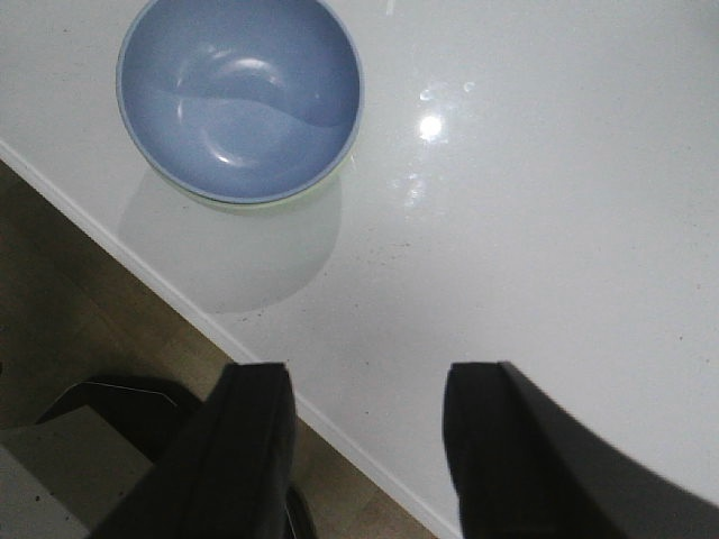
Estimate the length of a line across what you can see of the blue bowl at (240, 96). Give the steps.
Real size ≈ 13.5 cm
Opposite edges: (118, 102), (358, 102)
Size in pixels = 358 − 118 = 240 px
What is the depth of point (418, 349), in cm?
34.7
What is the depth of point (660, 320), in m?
0.358
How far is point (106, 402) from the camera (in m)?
1.040
